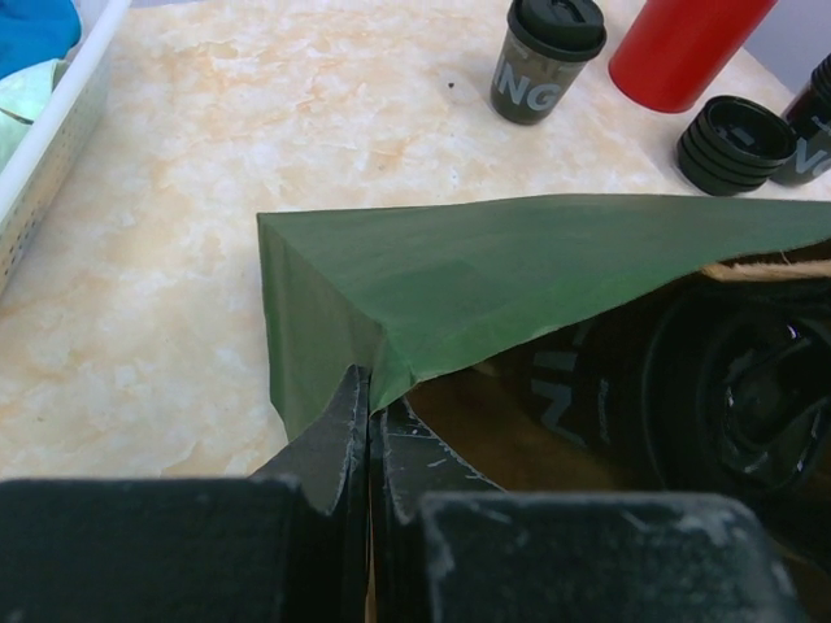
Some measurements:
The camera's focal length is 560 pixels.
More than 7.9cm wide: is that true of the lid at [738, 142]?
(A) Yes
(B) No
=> A
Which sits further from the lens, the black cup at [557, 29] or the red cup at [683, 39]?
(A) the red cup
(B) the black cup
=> A
